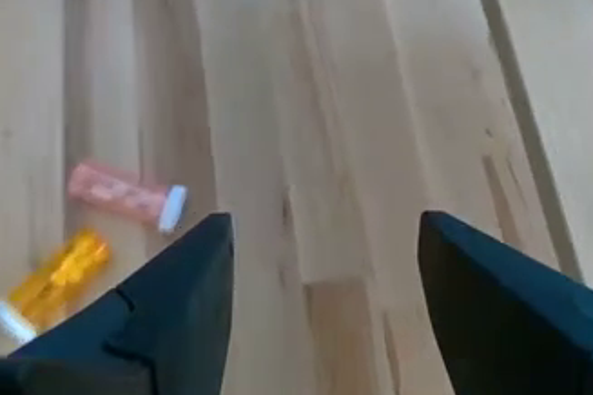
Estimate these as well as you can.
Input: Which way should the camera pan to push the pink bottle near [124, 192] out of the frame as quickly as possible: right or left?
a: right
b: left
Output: a
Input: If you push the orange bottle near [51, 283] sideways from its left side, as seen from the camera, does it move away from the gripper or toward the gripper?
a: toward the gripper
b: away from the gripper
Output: a
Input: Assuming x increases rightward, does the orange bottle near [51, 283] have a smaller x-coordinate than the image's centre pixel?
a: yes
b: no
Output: a
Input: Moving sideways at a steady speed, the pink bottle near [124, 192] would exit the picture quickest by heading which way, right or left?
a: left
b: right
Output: a
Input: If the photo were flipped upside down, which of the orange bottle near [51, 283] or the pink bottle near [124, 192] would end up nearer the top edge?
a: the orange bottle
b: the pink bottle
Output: a
